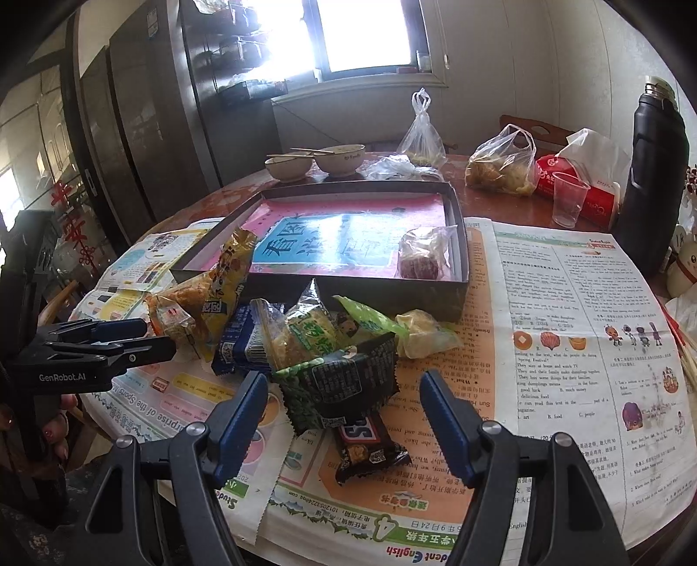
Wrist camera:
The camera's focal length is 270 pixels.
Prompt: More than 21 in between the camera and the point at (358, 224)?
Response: no

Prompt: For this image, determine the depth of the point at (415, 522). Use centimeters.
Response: The depth is 10.2 cm.

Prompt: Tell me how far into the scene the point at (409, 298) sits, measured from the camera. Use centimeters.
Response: Around 19.4 cm.

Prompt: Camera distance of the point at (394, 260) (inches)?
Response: Approximately 10.0 in.

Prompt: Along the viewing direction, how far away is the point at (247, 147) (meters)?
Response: Looks like 1.024 m.

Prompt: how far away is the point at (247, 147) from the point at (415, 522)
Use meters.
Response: Somewhere around 1.342 m.

